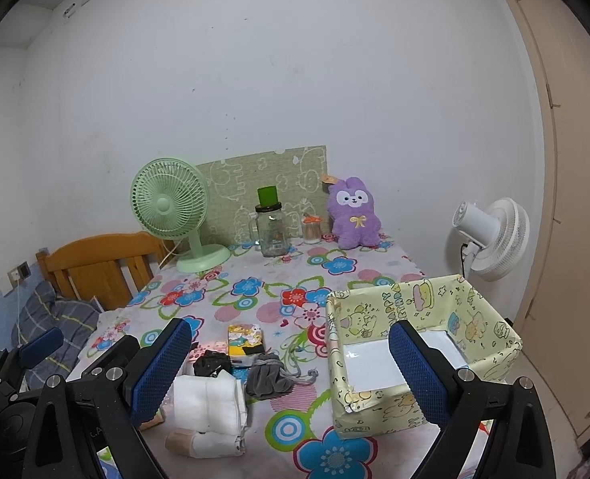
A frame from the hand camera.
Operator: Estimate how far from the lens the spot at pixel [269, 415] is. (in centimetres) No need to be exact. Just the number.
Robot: 23
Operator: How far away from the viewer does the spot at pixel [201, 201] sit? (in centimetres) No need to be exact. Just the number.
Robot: 57
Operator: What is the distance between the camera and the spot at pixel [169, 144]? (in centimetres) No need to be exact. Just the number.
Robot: 70
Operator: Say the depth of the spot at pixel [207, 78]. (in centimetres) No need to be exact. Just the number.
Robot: 63
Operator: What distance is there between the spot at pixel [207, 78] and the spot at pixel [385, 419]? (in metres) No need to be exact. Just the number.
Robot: 0.90
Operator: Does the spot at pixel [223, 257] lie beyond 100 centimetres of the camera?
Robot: No.
